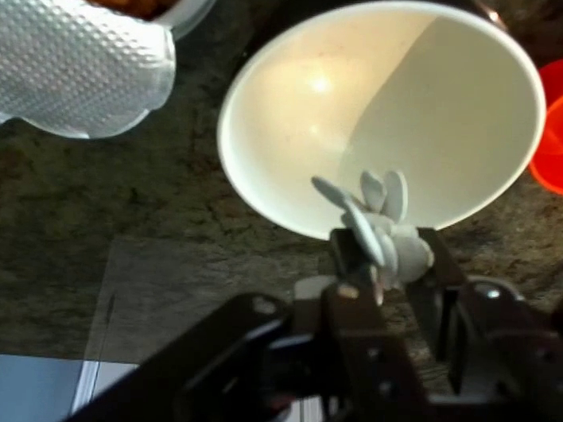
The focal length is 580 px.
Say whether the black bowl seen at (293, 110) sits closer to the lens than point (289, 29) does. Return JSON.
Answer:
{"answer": false}
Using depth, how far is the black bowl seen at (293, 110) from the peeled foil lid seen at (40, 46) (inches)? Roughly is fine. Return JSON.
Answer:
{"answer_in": 4}
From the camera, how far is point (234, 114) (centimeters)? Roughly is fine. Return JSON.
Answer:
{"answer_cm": 20}
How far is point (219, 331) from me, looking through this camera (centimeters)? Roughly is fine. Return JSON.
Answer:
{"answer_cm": 11}
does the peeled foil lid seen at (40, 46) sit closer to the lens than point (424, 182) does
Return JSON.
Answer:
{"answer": true}
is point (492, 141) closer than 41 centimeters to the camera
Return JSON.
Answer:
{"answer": true}
